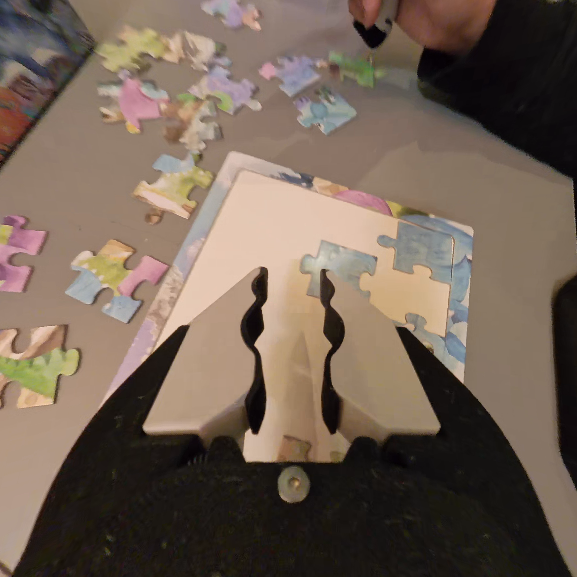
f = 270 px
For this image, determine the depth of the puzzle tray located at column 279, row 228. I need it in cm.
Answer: Roughly 21.3 centimetres
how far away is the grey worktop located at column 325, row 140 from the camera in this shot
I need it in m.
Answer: Roughly 0.251 metres
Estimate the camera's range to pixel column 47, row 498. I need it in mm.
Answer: Roughly 60 millimetres
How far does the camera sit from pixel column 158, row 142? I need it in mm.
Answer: Roughly 235 millimetres
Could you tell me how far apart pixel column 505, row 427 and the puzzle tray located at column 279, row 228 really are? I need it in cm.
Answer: Roughly 20.9 centimetres
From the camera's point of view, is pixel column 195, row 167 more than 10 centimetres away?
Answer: Yes
